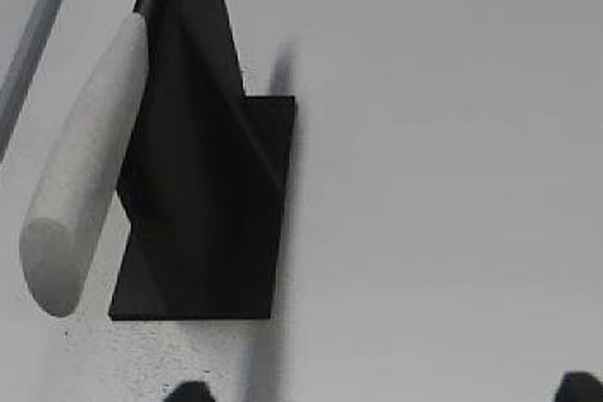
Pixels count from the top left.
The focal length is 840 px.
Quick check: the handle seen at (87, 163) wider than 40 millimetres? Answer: No.
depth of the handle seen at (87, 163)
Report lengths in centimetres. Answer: 27.4
